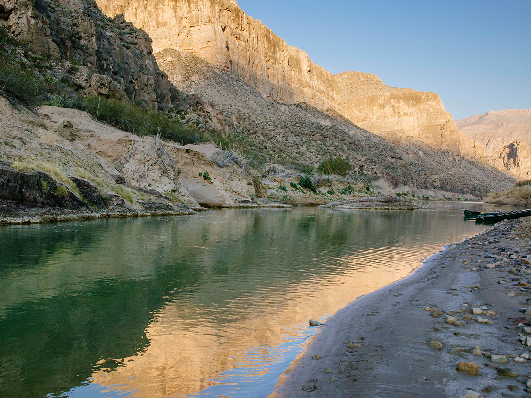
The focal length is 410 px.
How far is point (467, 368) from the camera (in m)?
3.244
